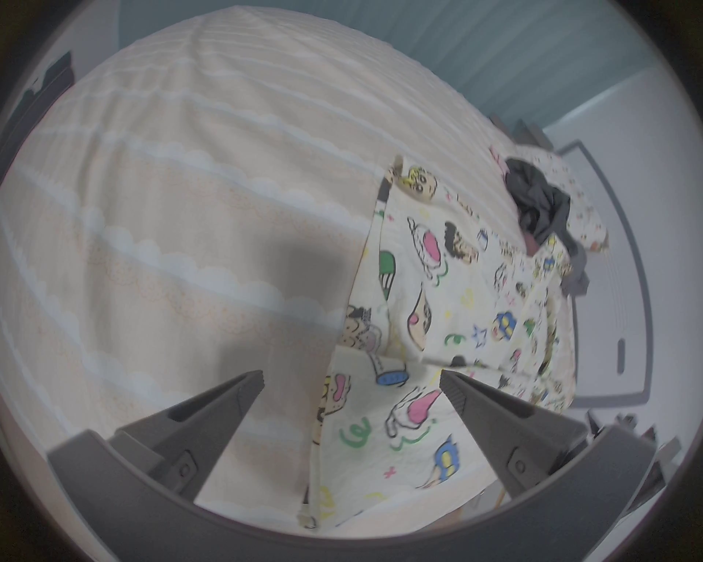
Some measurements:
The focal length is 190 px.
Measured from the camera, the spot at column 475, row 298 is 18.2 cm away.
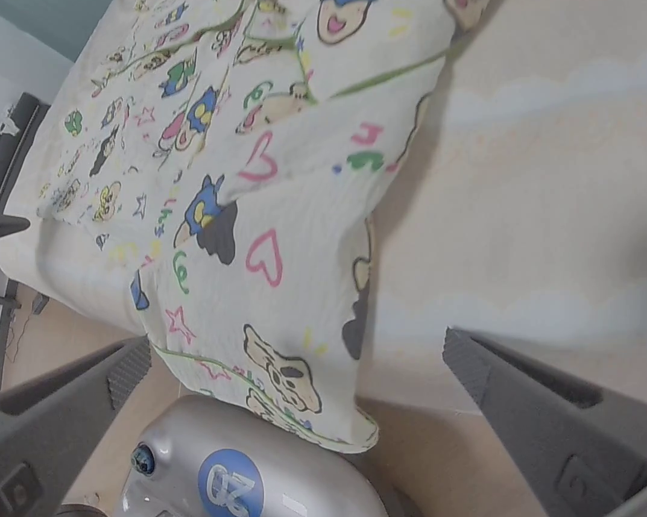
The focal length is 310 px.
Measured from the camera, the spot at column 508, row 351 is 7.9 cm away.
